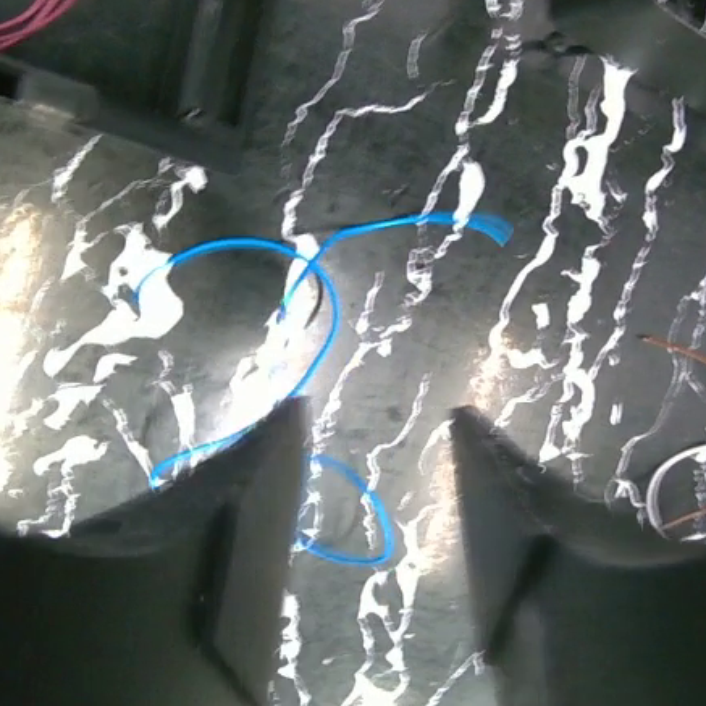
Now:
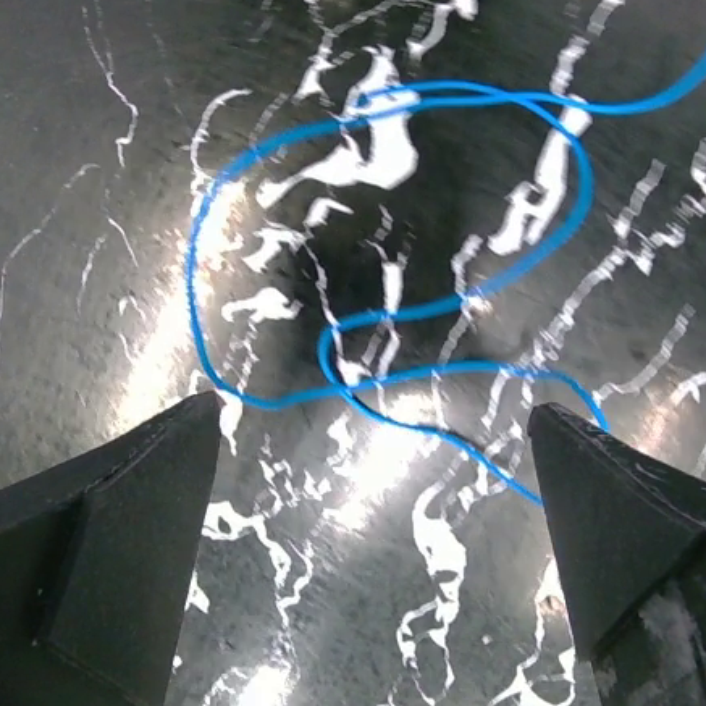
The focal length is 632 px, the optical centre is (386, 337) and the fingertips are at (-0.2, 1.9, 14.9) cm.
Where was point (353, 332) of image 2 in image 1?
[158, 455]
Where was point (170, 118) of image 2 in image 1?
out of view
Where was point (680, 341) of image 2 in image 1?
[425, 400]
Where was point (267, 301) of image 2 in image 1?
[76, 448]
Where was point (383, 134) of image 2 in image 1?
[149, 293]
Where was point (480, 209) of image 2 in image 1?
[244, 337]
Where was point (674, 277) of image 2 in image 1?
[409, 354]
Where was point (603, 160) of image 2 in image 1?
[336, 280]
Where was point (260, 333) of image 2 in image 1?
[75, 475]
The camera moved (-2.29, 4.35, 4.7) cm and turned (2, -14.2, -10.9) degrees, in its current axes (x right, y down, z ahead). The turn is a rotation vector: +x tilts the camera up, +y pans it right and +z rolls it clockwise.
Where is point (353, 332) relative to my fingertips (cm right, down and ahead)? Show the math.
Match in image 1: (158, 455)
Lens distortion: small
Without the rotation = (158, 455) rotated by (-2, 14.2, 10.9) degrees = (303, 442)
Shift in y = 442 - 332 = 110 px
Pixels from centre = 442 - 337 = 105 px
Depth = (focal length * move down - pixels from centre * move ahead) / shift = (632 * 4.35 - 105 * 4.7) / 110 = (2749.2 - 493.5) / 110 = 2255.7 / 110 = 20.5 cm
Right of the camera = (x - centre x) * depth / focal length = (353 - 386) * 20.5 / 632 = -1.1 cm
Down from the camera = (y - centre y) * depth / focal length = (332 - 337) * 20.5 / 632 = -0.2 cm
From the fingertips = (right, down, depth) - fingertips = (-1.1, -0.2, 20.5) - (-0.2, 1.9, 14.9) = (-0.9, -2.1, 5.6) cm
Would closing now pinch that exact spot? no
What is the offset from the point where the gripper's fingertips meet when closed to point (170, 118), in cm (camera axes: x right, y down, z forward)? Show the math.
Match in image 1: out of view, so can't triangulate
Estimated depth ~ 18.6 cm
Right of the camera = (x - centre x) * depth / focal length = (170 - 386) * 18.6 / 632 = -6.4 cm
Down from the camera = (y - centre y) * depth / focal length = (118 - 337) * 18.6 / 632 = -6.4 cm
From the fingertips = (right, down, depth) - fingertips = (-6.4, -6.4, 18.6) - (-0.2, 1.9, 14.9) = (-6.2, -8.3, 3.7) cm
Would closing now pinch that exact spot? no
